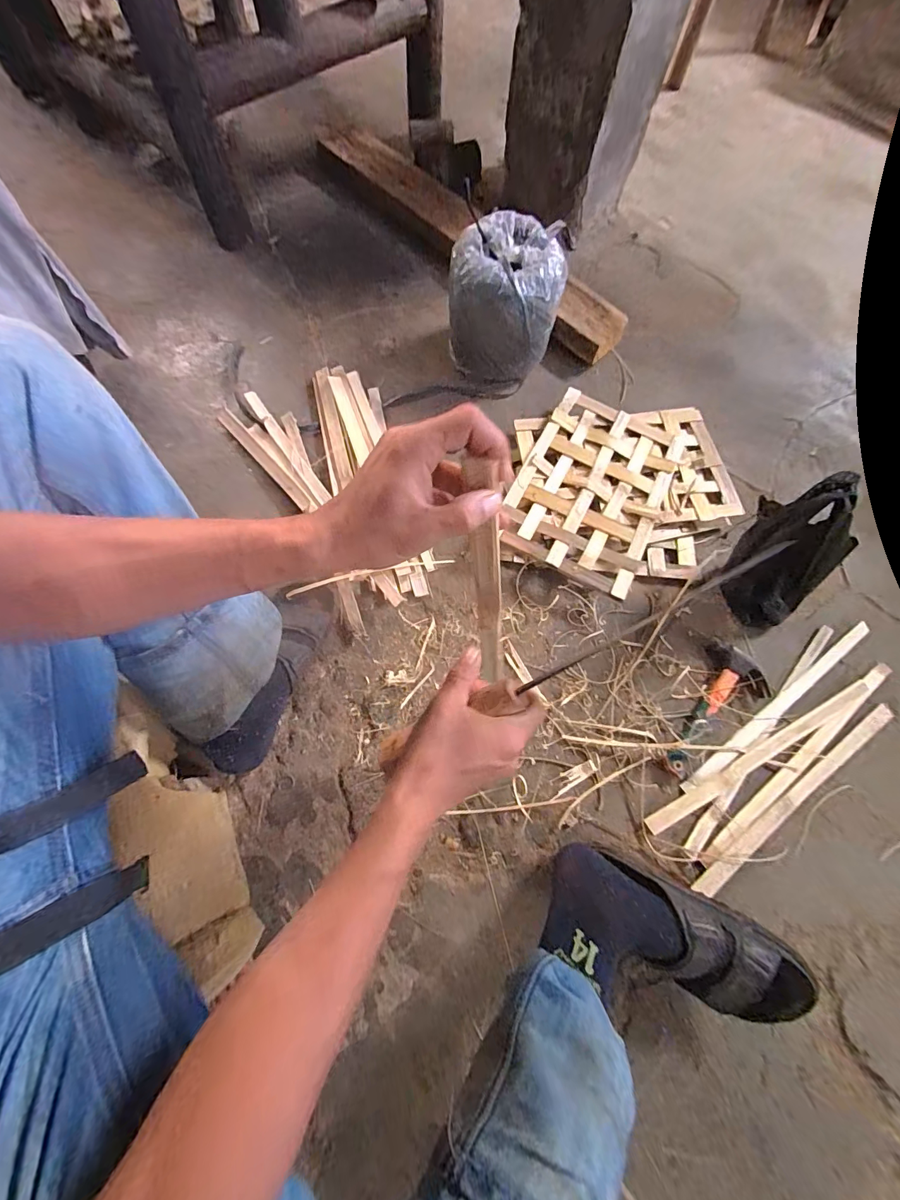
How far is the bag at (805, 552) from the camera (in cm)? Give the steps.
Opposite edges: (859, 474), (728, 608)
True size ≈ 26.1 cm
Size in the image = sqrt((859 - 728)^2 + (608 - 474)^2) = 187 px
Focal length ≈ 420 px
Distance from the camera = focal length * true size / size in the image = 420 * 26.1 / 187 = 58.6 cm
